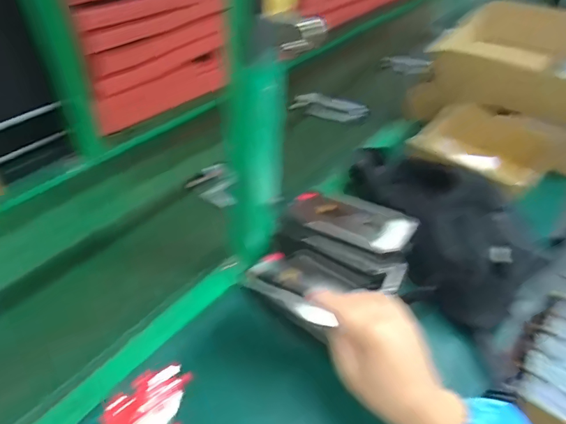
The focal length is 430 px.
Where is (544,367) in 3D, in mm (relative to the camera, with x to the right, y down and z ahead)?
(598, 357, 1019)

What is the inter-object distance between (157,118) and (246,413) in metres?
0.53

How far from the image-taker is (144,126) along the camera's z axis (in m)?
0.76

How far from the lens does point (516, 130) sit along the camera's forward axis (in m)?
1.46

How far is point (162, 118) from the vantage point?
2.514 ft

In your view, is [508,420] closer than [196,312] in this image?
Yes

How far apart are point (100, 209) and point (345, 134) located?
1.638 feet

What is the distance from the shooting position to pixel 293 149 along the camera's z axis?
94.6 centimetres

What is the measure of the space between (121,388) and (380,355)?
28.1 centimetres

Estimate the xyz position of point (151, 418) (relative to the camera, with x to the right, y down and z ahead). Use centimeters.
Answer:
(-13.5, 21.1, 43.0)

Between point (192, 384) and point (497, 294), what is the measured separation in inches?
14.89

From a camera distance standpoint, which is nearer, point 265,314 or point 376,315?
point 376,315

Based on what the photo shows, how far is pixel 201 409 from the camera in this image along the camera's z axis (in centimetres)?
47.8

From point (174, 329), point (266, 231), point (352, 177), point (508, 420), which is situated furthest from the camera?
point (352, 177)

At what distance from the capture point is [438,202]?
1.961 feet

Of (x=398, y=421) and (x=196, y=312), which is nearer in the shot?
(x=398, y=421)

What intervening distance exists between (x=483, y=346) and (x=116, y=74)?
69.3 centimetres

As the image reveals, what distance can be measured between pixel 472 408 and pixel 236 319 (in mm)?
264

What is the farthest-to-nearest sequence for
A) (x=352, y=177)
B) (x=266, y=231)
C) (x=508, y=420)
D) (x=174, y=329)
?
(x=352, y=177)
(x=266, y=231)
(x=174, y=329)
(x=508, y=420)

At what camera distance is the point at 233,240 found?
1.920 ft

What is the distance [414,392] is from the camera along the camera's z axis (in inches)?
15.13

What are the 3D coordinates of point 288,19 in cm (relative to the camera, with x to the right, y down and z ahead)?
(0.4, -17.0, 37.8)

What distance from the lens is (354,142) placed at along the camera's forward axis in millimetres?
884
